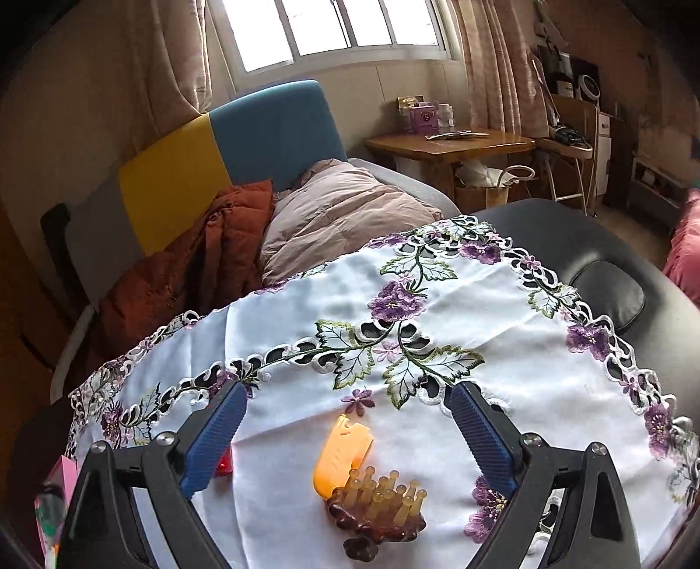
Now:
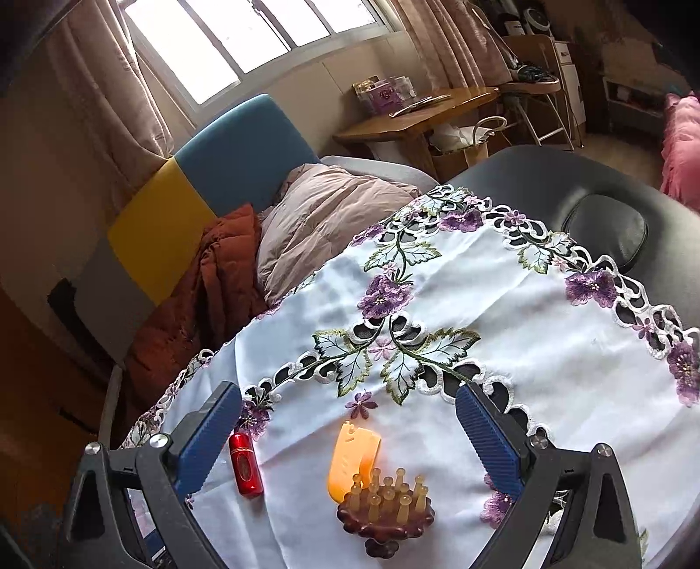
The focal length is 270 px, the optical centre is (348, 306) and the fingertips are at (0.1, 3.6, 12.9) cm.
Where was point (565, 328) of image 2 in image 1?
[561, 370]
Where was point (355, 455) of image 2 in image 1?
[348, 451]
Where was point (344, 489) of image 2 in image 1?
[334, 484]
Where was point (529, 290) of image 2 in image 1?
[534, 329]
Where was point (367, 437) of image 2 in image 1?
[363, 435]
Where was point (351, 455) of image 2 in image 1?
[344, 450]
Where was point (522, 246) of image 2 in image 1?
[533, 289]
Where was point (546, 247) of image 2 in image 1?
[555, 295]
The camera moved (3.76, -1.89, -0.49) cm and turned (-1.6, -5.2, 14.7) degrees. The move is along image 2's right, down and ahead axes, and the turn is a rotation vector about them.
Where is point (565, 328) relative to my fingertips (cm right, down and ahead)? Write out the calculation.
In image 1: (561, 370)
Lens distortion: too large to triangulate
Estimated depth ≈ 17.6 cm
Right of the camera ≈ 18.7 cm
Down from the camera ≈ 1.9 cm
Offset = (right, down, depth) − fingertips = (18.7, 1.9, 17.6) − (0.1, 3.6, 12.9) = (18.6, -1.7, 4.7) cm
Would closing now pinch that exact spot? no
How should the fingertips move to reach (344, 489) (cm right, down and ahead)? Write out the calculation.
In image 1: (334, 484)
Lens distortion: too large to triangulate
Estimated depth ≈ 16.6 cm
Right of the camera ≈ -0.2 cm
Down from the camera ≈ 13.5 cm
Offset = (right, down, depth) − fingertips = (-0.2, 13.5, 16.6) − (0.1, 3.6, 12.9) = (-0.3, 9.9, 3.7) cm
Would closing now pinch that exact spot? no
